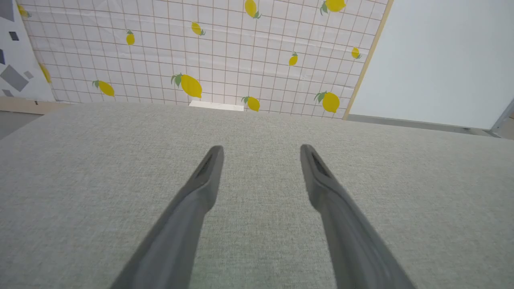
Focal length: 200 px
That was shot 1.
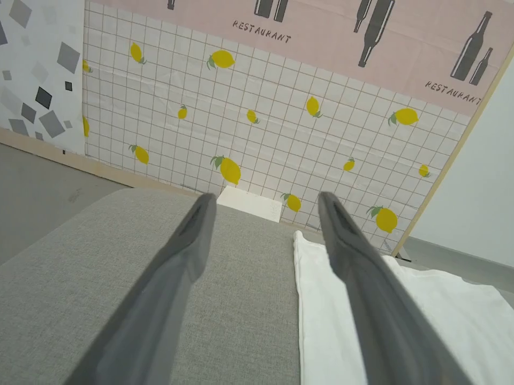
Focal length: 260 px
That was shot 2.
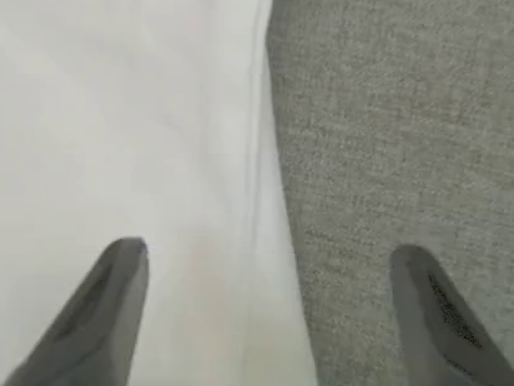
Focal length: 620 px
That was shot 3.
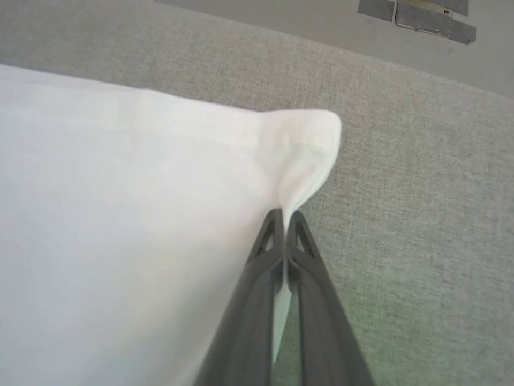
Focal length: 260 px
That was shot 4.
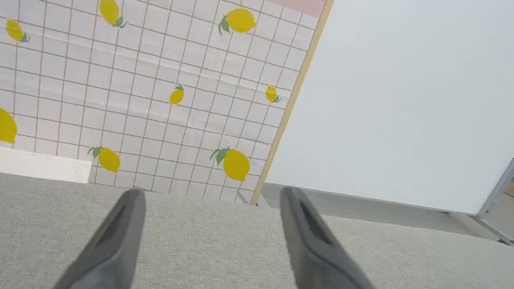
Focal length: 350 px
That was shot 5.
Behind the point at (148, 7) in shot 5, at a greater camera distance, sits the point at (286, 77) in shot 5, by 16.7 centimeters.
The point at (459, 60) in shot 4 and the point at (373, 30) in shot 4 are 17.5 centimeters apart.
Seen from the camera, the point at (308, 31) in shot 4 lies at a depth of 49.9 centimeters.
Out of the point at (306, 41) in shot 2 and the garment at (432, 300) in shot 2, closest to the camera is the garment at (432, 300) in shot 2.
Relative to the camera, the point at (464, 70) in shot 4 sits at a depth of 46.9 centimeters.
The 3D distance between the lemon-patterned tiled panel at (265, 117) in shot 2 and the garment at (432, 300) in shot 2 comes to 67.8 centimeters.
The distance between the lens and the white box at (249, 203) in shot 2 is 93.0 centimeters.
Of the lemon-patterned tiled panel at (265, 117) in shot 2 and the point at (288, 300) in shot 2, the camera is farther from the lemon-patterned tiled panel at (265, 117) in shot 2.
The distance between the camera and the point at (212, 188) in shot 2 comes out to 101.3 centimeters.
